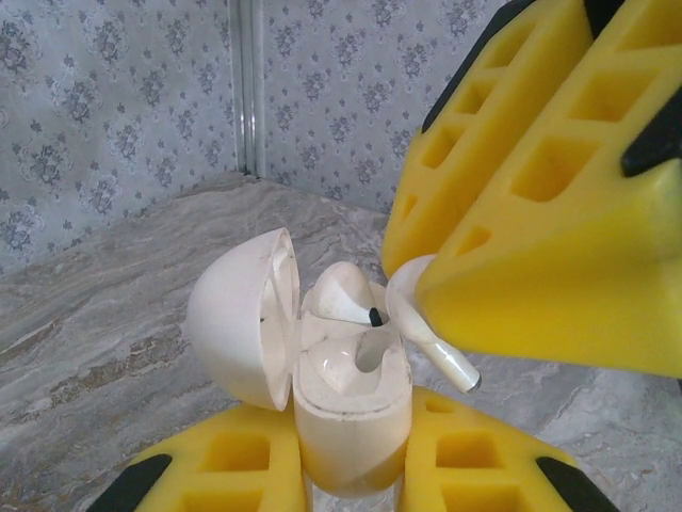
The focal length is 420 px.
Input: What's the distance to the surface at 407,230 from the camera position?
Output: 8 centimetres
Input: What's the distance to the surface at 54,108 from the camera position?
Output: 50 centimetres
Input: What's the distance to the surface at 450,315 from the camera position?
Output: 7 centimetres
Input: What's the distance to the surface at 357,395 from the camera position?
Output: 7 centimetres
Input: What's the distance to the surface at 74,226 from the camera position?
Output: 56 centimetres
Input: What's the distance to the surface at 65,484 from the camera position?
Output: 29 centimetres
